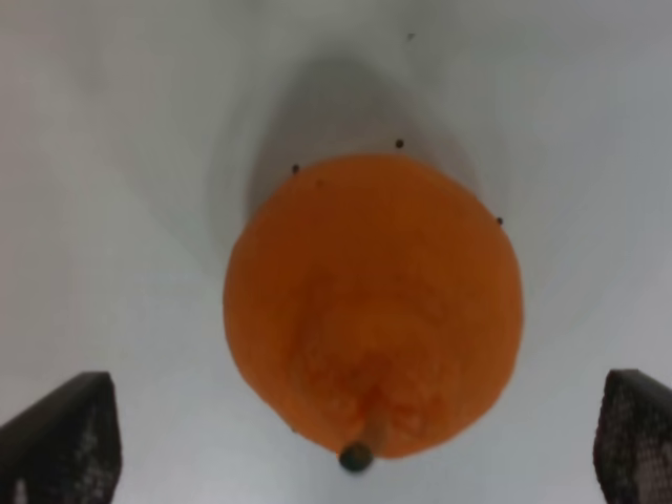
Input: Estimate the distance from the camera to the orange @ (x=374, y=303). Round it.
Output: 6 inches
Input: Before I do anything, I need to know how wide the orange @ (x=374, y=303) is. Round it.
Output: 3 inches
